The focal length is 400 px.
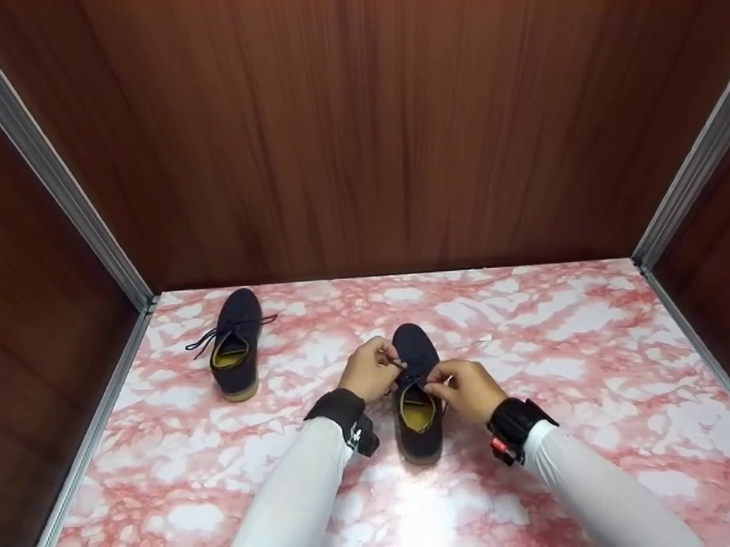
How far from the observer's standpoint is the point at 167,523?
60.6cm

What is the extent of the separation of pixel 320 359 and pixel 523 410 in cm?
39.7

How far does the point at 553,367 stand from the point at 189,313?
0.771 m

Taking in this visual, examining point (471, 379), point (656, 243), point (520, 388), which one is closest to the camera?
point (471, 379)

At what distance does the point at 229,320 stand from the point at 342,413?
1.189 feet

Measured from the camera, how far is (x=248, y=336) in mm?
751

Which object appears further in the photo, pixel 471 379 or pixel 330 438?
pixel 471 379

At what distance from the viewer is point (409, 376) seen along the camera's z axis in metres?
0.653

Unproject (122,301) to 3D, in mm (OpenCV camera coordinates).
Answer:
(-561, 65, 927)

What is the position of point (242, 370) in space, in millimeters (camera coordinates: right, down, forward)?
(-221, 176, 723)

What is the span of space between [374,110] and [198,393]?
61.2cm

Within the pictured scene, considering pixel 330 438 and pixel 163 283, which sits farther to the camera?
pixel 163 283

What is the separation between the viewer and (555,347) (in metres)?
0.774

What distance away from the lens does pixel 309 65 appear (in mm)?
633

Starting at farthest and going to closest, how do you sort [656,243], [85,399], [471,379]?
1. [656,243]
2. [85,399]
3. [471,379]

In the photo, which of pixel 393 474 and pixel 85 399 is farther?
pixel 85 399

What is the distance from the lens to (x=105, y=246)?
2.736 ft

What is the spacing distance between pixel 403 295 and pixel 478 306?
163 mm

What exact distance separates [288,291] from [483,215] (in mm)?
468

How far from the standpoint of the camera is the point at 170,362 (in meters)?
0.815

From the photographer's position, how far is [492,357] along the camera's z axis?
0.769m

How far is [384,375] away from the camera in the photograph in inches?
23.55

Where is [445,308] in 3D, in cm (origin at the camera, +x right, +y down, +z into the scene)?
(17.5, 7.6, 86.5)
